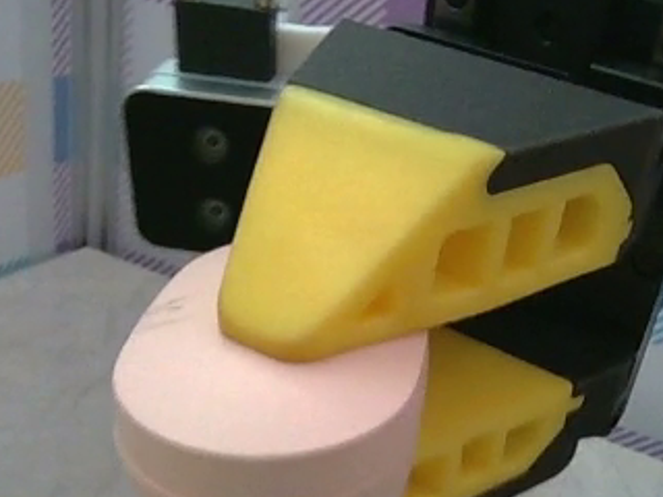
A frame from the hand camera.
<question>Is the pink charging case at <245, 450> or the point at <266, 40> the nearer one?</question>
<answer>the pink charging case at <245, 450></answer>
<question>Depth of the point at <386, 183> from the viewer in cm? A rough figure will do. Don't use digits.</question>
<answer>eleven centimetres</answer>
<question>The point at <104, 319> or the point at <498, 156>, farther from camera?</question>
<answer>the point at <104, 319></answer>
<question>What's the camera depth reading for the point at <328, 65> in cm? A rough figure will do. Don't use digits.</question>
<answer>thirteen centimetres</answer>
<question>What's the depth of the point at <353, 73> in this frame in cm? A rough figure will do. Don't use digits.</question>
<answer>twelve centimetres</answer>
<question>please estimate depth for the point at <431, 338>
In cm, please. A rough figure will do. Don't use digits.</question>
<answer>fifteen centimetres</answer>
